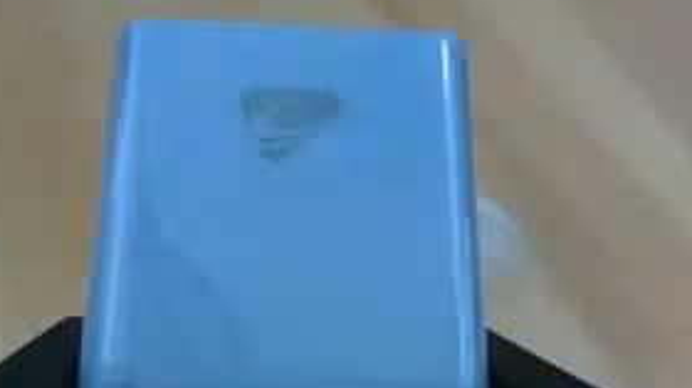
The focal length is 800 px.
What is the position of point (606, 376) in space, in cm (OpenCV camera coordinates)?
(5.4, 3.9, 18.3)

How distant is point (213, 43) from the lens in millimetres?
97

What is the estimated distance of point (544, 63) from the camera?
22.8 cm

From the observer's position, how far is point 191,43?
97 mm

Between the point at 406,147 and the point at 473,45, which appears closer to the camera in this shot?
the point at 406,147

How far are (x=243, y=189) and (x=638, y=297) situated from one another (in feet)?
0.421

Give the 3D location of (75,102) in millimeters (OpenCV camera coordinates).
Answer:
(-82, -28, 235)

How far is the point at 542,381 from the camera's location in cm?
9.0

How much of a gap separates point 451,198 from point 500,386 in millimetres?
21

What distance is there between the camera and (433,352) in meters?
0.085

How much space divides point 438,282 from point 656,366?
4.43 inches

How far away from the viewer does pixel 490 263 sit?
0.198 m

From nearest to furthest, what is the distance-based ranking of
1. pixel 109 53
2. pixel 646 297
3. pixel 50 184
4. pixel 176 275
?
pixel 176 275
pixel 646 297
pixel 50 184
pixel 109 53

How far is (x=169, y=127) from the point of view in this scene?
92 mm

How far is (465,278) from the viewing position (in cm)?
9.0

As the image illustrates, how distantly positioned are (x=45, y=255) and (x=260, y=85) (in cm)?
13.5

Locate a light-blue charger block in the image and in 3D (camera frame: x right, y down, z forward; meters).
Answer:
[285, 233], at (-0.007, 0.004, 0.088)

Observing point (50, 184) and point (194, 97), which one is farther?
point (50, 184)
